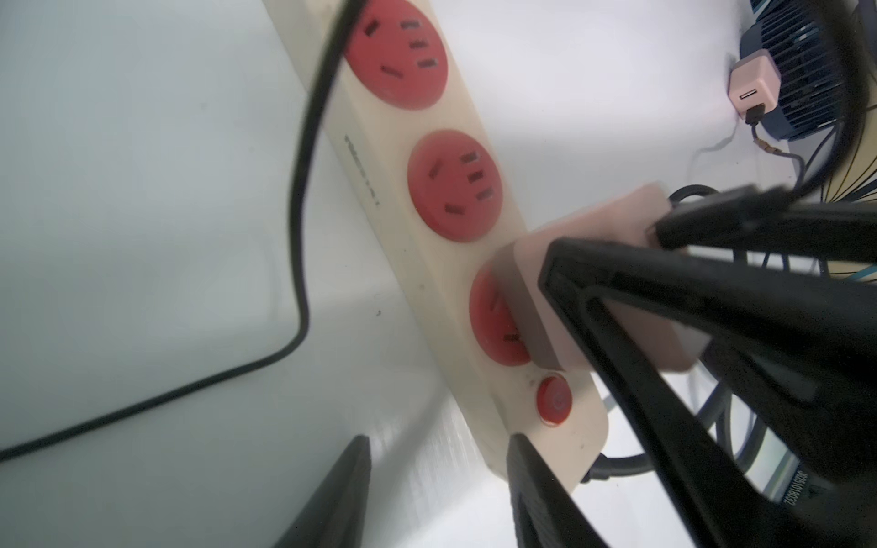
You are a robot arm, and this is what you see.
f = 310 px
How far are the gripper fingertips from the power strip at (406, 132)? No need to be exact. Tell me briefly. Around 9cm, I'd say.
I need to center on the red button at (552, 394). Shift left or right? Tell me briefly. Right, judging by the image.
